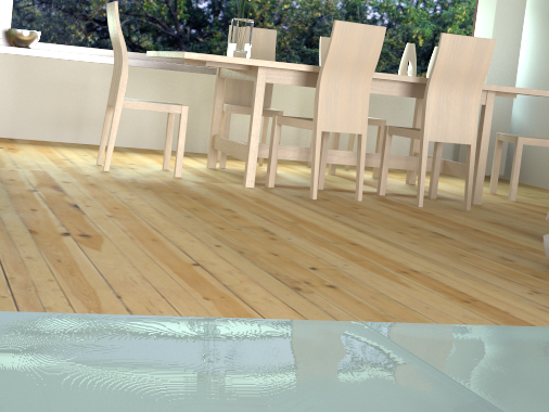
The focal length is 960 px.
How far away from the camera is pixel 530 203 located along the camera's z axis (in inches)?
262

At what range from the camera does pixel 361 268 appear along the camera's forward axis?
11.8ft

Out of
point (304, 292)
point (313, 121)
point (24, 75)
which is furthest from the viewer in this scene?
point (24, 75)

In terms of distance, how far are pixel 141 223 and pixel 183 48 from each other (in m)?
4.22

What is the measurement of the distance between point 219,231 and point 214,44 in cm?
429

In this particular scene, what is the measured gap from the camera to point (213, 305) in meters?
2.76

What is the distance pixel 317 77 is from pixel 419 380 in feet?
12.0

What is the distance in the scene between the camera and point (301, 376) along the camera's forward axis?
220 cm

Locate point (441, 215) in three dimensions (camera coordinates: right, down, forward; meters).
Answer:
(0.92, 0.05, 5.45)

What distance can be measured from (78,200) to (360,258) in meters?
1.43

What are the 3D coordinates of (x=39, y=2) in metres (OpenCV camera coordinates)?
(-1.87, -1.62, 7.48)

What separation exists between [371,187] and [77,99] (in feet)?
7.84

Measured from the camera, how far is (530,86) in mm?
8201

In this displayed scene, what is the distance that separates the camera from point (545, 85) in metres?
8.02

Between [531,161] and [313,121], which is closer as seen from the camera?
[313,121]

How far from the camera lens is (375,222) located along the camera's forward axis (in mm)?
4841

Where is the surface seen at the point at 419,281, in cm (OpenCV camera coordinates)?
(51, 26, 348)

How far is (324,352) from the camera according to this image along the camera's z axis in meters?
2.41

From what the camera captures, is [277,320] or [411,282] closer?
[277,320]

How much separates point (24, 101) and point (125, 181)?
86.9 inches

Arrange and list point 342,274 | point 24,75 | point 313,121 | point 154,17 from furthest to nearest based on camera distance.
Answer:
point 154,17 > point 24,75 > point 313,121 > point 342,274

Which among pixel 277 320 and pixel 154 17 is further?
pixel 154 17

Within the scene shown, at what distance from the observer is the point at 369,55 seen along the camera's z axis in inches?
218
